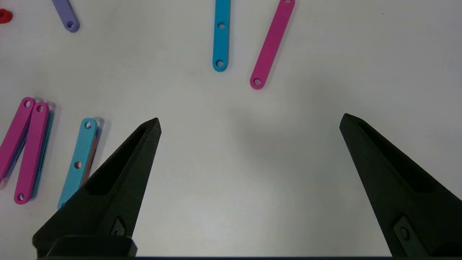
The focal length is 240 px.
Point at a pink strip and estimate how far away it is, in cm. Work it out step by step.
Location: (37, 126)
Edge pixels: (21, 204), (42, 102)
Size in pixels = sqrt((42 - 21)^2 + (204 - 102)^2) = 104 px
Real size ≈ 12.8 cm
Depth = focal length * real size / size in pixels = 240 * 12.8 / 104 = 29.5 cm
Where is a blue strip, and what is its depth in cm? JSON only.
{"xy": [220, 15], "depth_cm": 29.4}
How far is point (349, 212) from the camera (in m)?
0.25
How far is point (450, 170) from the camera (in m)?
0.25
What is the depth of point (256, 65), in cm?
27.9
